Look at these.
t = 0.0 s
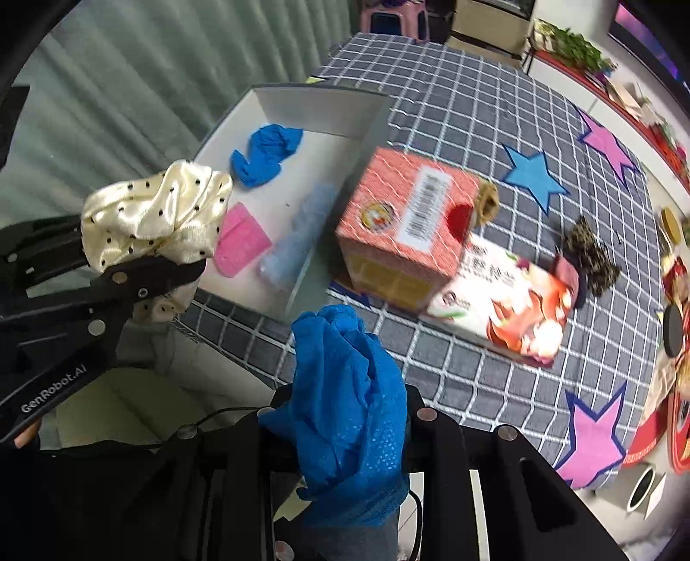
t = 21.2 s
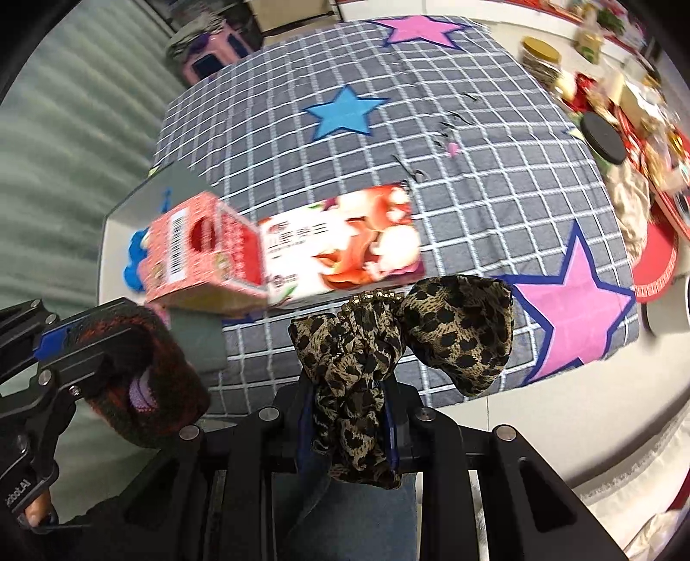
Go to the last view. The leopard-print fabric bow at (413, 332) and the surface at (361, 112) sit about 36 cm from each other.
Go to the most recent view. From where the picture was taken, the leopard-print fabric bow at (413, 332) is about 10 cm away.
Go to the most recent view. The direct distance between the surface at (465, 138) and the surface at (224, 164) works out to 37 cm.
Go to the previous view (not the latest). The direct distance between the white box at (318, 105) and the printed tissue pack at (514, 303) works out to 33 cm.
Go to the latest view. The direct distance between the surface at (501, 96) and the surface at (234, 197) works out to 45 cm.
